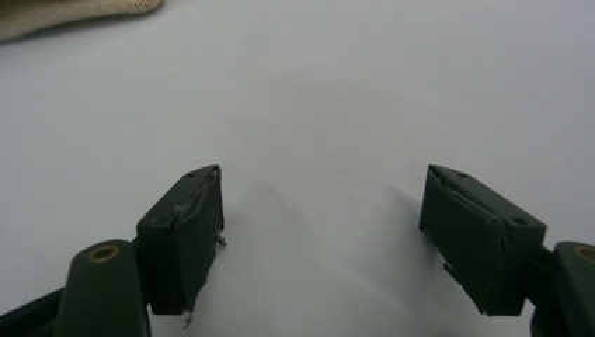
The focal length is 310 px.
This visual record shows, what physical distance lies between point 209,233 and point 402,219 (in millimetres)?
67

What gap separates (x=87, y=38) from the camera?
157 millimetres

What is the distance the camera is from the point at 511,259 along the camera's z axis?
0.203 feet

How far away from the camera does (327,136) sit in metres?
0.126

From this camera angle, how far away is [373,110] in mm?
133

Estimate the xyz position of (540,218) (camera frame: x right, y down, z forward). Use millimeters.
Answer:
(89, 18, 110)

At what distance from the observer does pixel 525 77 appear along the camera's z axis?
0.475 ft

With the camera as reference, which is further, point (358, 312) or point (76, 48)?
point (76, 48)

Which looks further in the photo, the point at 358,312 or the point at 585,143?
the point at 585,143

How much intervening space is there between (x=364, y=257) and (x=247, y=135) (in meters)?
0.065

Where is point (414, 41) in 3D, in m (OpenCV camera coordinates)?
(0.060, -0.065, 0.156)

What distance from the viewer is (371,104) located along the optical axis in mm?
134

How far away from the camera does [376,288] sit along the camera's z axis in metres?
0.097

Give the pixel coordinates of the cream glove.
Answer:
[62,16]

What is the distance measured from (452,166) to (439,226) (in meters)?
0.047

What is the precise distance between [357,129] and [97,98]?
0.116 meters

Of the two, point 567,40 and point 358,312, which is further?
point 567,40

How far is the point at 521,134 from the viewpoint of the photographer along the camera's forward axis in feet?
0.421
